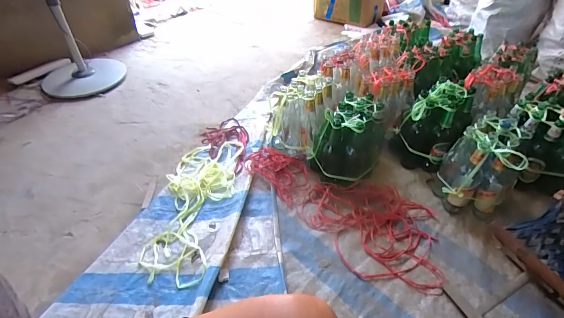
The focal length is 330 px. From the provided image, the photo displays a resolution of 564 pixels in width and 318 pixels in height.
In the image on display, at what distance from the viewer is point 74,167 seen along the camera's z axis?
1396mm

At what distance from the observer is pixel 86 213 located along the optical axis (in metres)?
1.16

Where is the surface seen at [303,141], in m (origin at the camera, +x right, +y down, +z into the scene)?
(0.088, -0.070, 1.308)

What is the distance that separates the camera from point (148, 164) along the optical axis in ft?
4.42

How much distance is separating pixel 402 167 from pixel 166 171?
3.109ft

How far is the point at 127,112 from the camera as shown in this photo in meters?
1.75

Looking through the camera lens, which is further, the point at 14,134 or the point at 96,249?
the point at 14,134

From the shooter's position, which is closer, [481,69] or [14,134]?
[481,69]

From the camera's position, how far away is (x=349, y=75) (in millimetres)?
1423

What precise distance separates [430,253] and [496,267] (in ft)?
0.64

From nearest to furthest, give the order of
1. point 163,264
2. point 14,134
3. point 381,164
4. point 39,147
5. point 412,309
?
point 412,309 < point 163,264 < point 381,164 < point 39,147 < point 14,134

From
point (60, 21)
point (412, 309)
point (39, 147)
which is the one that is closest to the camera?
point (412, 309)

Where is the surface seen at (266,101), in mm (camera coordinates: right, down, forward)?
(-83, -312, 1759)

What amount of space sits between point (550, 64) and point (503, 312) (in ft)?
5.62

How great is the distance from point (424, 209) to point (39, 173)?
4.998ft

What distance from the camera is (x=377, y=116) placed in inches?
45.52

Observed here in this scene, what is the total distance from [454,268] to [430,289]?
0.12 m

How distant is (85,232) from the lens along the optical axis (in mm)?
1103

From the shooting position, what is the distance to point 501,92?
131.9 centimetres

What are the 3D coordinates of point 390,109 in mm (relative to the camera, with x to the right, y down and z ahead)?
(474, -218, 1428)

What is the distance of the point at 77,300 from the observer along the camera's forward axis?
0.90 meters

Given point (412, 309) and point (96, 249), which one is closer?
point (412, 309)

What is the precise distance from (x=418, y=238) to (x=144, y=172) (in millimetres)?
1042
